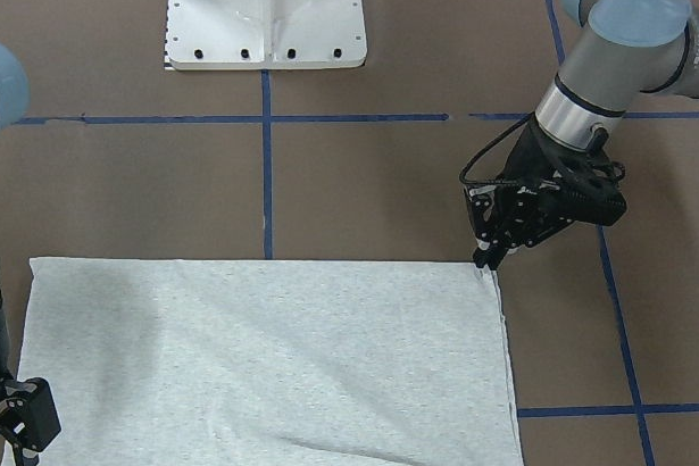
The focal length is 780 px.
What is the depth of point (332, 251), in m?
0.922
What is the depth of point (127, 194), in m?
0.944
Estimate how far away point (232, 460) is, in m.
0.809
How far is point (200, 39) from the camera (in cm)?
102.4
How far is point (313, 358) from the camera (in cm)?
84.4
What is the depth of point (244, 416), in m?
0.827
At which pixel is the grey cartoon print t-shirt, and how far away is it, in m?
(233, 432), 0.809 m
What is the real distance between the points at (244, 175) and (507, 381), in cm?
39.9
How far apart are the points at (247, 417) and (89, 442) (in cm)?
16.3
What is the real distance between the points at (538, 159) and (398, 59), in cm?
35.7
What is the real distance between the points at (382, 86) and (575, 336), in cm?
41.0
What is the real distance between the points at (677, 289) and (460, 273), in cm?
26.1
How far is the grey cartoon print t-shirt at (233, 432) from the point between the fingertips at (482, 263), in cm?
34.5
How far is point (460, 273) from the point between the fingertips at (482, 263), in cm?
2.9
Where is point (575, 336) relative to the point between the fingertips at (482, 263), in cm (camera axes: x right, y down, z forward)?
10.2, 8.5, -1.7
